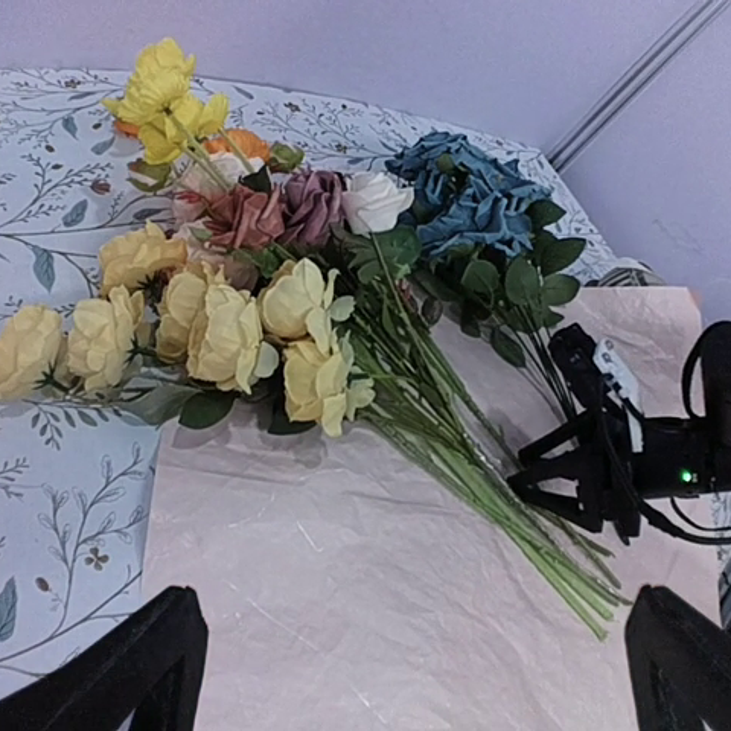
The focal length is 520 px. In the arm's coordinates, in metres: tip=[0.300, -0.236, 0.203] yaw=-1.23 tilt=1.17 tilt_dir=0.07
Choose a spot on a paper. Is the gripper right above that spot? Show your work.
Paper: pixel (366, 605)
Going straight down, the gripper lands at: (211, 651)
Gap right in the picture ≈ 0.086 m
Gap up in the picture ≈ 0.039 m
Picture right, in the arm's axes = (cos(yaw), sin(yaw)) = (cos(-1.23), sin(-1.23)) = (0.334, -0.942)
Picture up, in the arm's axes = (-sin(yaw), cos(yaw)) = (0.942, 0.334)
Move = gap right · picture right + gap up · picture up = 0.086 · (0.334, -0.942) + 0.039 · (0.942, 0.334) = (0.065, -0.068) m
Goal = tip + move = (0.300, -0.236) + (0.065, -0.068) = (0.365, -0.304) m
Distance to move = √(0.065² + (-0.068)²) = 0.094 m
Lined up (within 0.02 m)? 0.094 ≥ 0.02, so no
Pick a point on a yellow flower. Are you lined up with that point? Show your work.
Yellow flower: pixel (14, 361)
Going straight down, the gripper lands at: (211, 651)
Gap right in the picture ≈ -0.137 m
Gap up in the picture ≈ 0.108 m
Picture right, in the arm's axes = (cos(yaw), sin(yaw)) = (cos(-1.23), sin(-1.23)) = (0.334, -0.942)
Picture up, in the arm's axes = (-sin(yaw), cos(yaw)) = (0.942, 0.334)
Move = gap right · picture right + gap up · picture up = -0.137 · (0.334, -0.942) + 0.108 · (0.942, 0.334) = (0.056, 0.165) m
Goal = tip + move = (0.300, -0.236) + (0.056, 0.165) = (0.356, -0.071) m
Distance to move = √(0.056² + 0.165²) = 0.174 m
Lined up (within 0.02 m)? 0.174 ≥ 0.02, so no
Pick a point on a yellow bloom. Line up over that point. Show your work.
Yellow bloom: pixel (136, 255)
Going straight down, the gripper lands at: (211, 651)
Gap right in the picture ≈ -0.099 m
Gap up in the picture ≈ 0.202 m
Picture right, in the arm's axes = (cos(yaw), sin(yaw)) = (cos(-1.23), sin(-1.23)) = (0.334, -0.942)
Picture up, in the arm's axes = (-sin(yaw), cos(yaw)) = (0.942, 0.334)
Move = gap right · picture right + gap up · picture up = -0.099 · (0.334, -0.942) + 0.202 · (0.942, 0.334) = (0.157, 0.161) m
Goal = tip + move = (0.300, -0.236) + (0.157, 0.161) = (0.457, -0.075) m
Distance to move = √(0.157² + 0.161²) = 0.225 m
Lined up already (within 0.02 m)? 0.225 ≥ 0.02, so no
